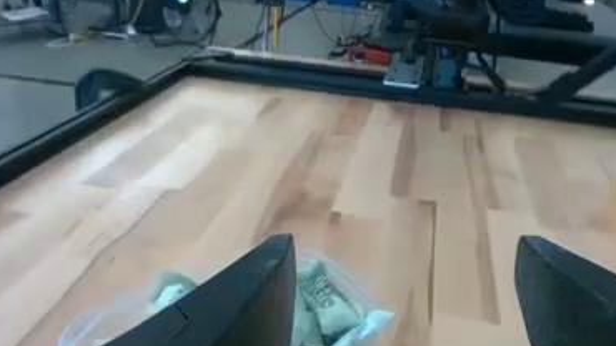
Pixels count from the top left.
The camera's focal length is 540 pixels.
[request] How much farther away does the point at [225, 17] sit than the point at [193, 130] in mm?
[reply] 2783
